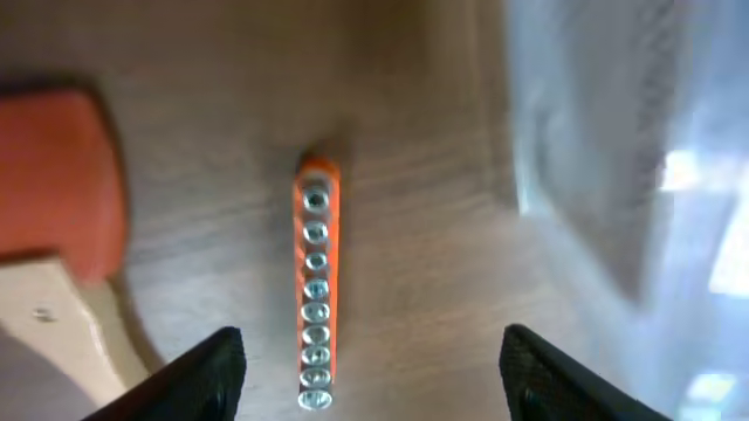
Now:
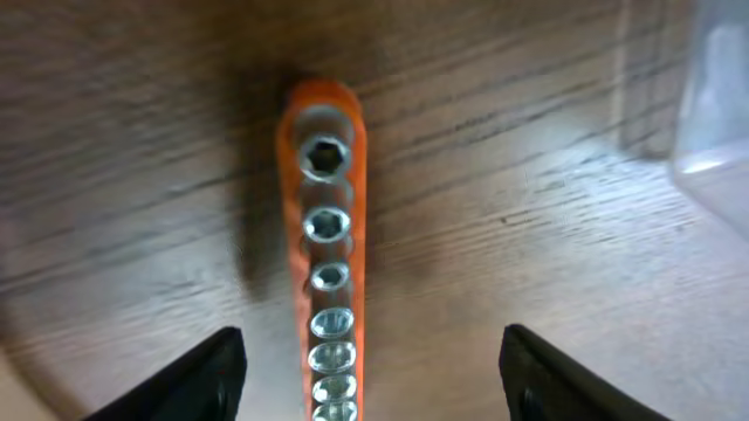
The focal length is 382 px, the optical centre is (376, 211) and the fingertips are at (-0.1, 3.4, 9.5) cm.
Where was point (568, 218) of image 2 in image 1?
[465, 240]
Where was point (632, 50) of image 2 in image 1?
[492, 147]
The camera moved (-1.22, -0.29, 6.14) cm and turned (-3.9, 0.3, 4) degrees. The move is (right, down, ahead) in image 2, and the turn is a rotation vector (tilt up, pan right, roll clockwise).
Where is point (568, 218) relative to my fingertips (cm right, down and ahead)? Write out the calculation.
Match in image 1: (465, 240)
Lens distortion: small
Corrected for the turn = (465, 240) rotated by (3.9, -0.3, -4) degrees = (464, 208)
Disparity in x = 464 - 568 = -104 px
Pixels from centre = 464 - 376 = 88 px
Depth = (focal length * move right - pixels from centre * move ahead) / disparity = (382 * (-1.22) - 88 * 6.14) / (-104) = (-466.04 - 540.32) / (-104) = -1006.36 / (-104) = 9.7 cm
Right of the camera = (x - centre x) * depth / focal length = (568 - 376) * 9.7 / 382 = 4.9 cm
Down from the camera = (y - centre y) * depth / focal length = (218 - 211) * 9.7 / 382 = 0.2 cm
From the fingertips = (right, down, depth) - fingertips = (4.9, 0.2, 9.7) - (-0.1, 3.4, 9.5) = (5.0, -3.2, 0.2) cm
Between the fingers? no
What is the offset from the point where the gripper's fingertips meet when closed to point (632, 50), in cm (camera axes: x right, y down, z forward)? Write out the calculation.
Match in image 1: (492, 147)
Lens distortion: small
Corrected for the turn = (492, 147) rotated by (3.9, -0.3, -4) degrees = (486, 112)
Disparity in x = 486 - 632 = -146 px
Pixels from centre = 486 - 376 = 110 px
Depth = (focal length * move right - pixels from centre * move ahead) / disparity = (382 * (-1.22) - 110 * 6.14) / (-146) = (-466.04 - 675.4) / (-146) = -1141.44 / (-146) = 7.8 cm
Right of the camera = (x - centre x) * depth / focal length = (632 - 376) * 7.8 / 382 = 5.2 cm
Down from the camera = (y - centre y) * depth / focal length = (50 - 211) * 7.8 / 382 = -3.3 cm
From the fingertips = (right, down, depth) - fingertips = (5.2, -3.3, 7.8) - (-0.1, 3.4, 9.5) = (5.3, -6.7, -1.7) cm
Between the fingers? no
